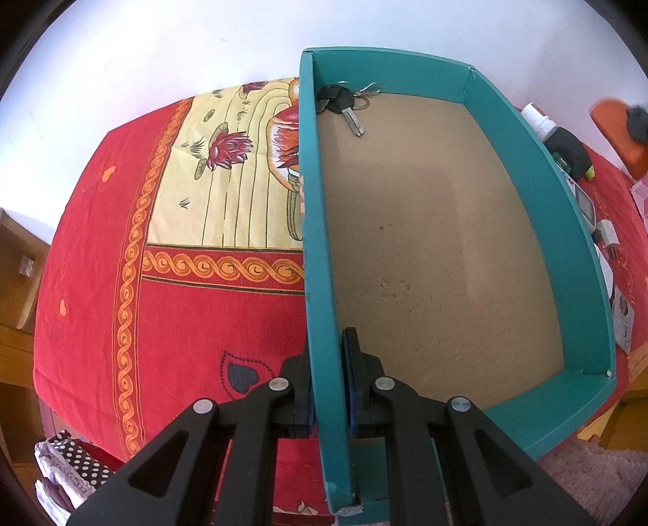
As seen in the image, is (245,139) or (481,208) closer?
(481,208)

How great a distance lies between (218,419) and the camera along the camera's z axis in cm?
6.2

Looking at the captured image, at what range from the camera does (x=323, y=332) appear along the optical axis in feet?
0.269

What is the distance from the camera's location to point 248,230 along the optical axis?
0.157 meters

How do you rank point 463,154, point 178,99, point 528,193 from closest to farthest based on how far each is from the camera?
point 528,193 < point 463,154 < point 178,99

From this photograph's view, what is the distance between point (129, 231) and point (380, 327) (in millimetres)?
213

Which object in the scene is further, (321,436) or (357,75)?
(357,75)

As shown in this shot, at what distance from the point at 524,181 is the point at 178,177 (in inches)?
11.80

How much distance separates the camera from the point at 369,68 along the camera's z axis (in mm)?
182

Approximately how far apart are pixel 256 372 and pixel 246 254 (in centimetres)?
7.3

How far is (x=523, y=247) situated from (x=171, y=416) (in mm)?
279

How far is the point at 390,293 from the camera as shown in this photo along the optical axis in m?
0.139

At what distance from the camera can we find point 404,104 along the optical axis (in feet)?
0.662

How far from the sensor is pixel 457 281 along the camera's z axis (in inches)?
5.53

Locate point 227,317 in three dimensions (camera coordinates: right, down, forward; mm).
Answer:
(-60, 30, 138)

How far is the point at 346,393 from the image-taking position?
3.16 inches

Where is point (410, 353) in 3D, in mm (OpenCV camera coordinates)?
(46, 48, 127)
